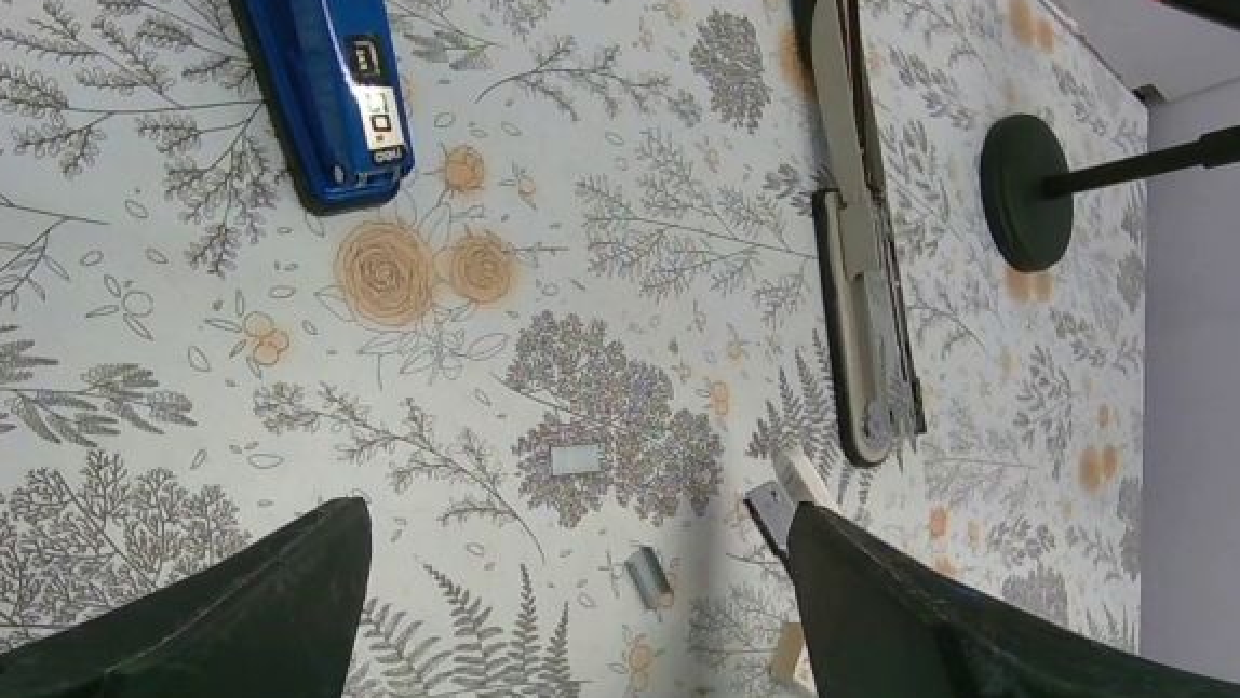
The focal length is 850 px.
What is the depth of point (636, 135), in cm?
39.0
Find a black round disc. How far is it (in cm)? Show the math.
Pixel: (1029, 225)
Edges: (1027, 115), (1027, 271)
Size in the image = 271 - 115 = 156 px
Real size ≈ 11.3 cm
Depth = focal length * real size / size in the image = 850 * 11.3 / 156 = 61.6 cm
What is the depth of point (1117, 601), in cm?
70.4
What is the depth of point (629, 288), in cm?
38.4
